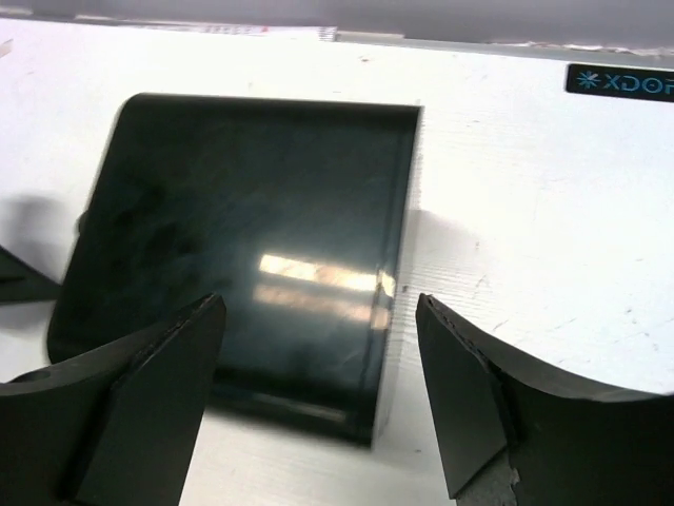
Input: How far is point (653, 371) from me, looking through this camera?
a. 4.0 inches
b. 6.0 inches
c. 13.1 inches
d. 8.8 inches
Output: c.
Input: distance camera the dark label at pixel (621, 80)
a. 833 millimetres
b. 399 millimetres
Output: b.
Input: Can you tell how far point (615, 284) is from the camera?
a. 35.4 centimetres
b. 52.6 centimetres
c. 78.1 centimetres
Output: a.
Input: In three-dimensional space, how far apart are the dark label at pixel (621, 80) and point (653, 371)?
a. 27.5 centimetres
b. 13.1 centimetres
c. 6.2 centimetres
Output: a.
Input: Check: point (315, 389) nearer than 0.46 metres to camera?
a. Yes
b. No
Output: a.
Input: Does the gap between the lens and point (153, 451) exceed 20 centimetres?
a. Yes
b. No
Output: b.
